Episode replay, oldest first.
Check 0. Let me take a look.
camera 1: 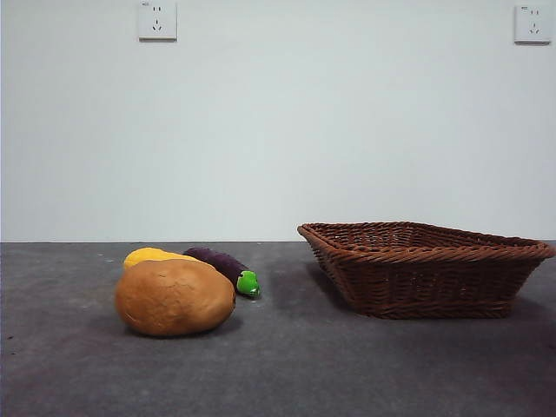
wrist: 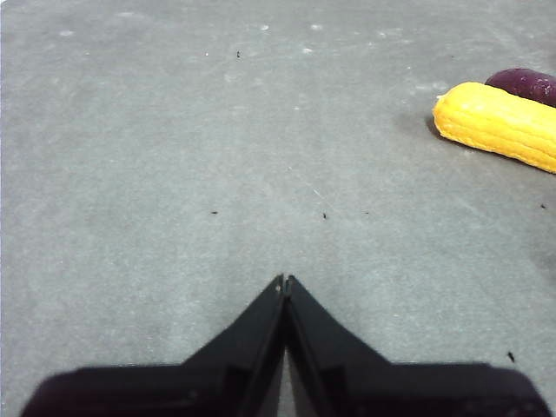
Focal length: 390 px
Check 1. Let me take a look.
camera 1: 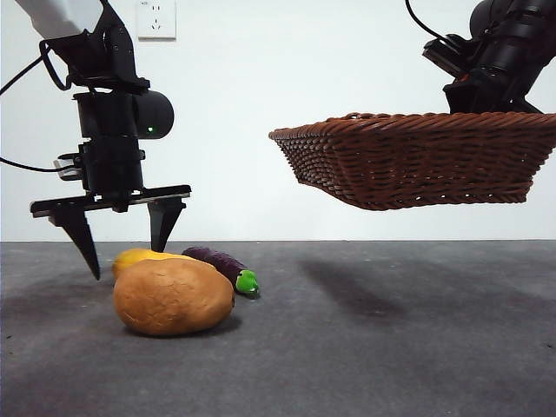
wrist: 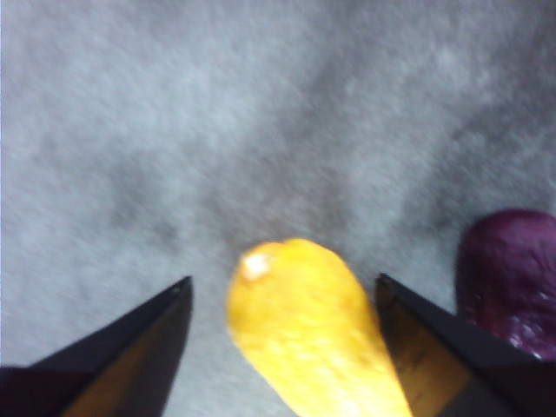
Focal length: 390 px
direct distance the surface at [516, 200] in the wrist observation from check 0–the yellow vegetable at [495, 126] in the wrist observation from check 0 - 2.3 inches
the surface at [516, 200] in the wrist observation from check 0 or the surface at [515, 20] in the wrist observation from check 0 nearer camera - The surface at [516, 200] in the wrist observation from check 0
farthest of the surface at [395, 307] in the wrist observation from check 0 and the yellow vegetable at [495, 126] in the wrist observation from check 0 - The yellow vegetable at [495, 126] in the wrist observation from check 0
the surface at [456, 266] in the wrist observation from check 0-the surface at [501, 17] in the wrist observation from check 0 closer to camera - The surface at [456, 266] in the wrist observation from check 0
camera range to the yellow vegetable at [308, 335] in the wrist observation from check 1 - 4.5 inches
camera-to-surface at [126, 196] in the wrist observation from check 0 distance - 10.5 inches
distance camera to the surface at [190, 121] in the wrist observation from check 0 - 13.2 inches
